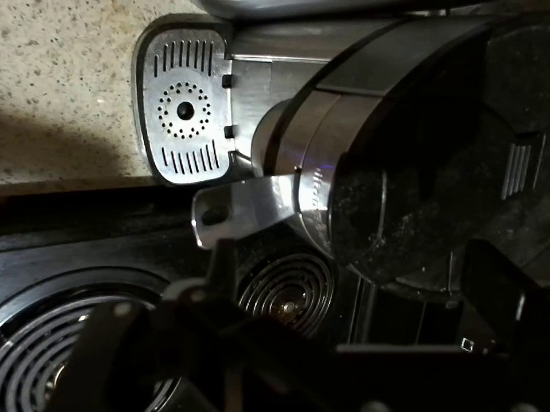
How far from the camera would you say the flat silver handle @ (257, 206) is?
18.8 centimetres
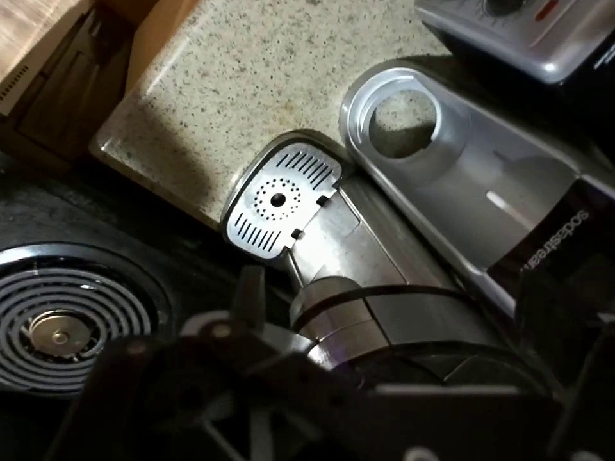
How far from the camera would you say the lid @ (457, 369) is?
31.6 centimetres
